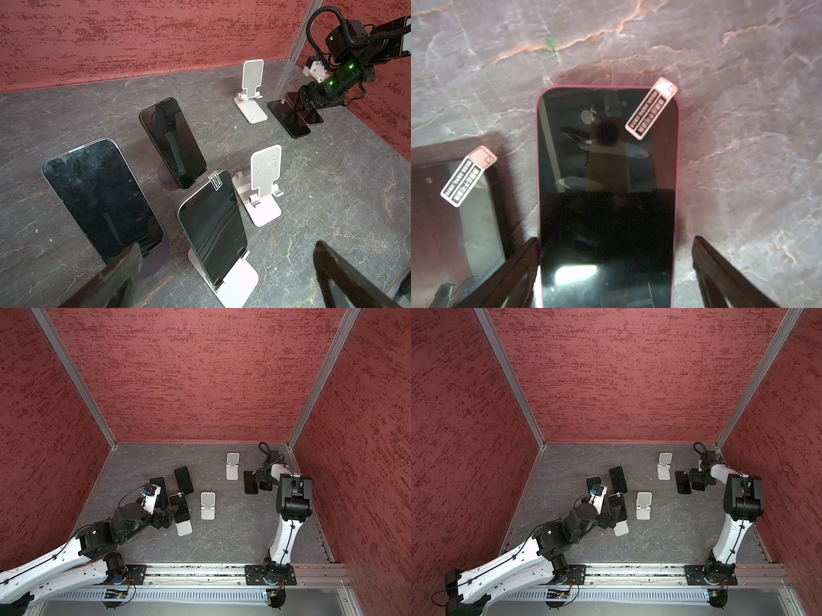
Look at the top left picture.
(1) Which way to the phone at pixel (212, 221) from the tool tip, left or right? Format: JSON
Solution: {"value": "left"}
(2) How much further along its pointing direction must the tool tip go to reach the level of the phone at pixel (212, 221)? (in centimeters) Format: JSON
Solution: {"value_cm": 8.1}
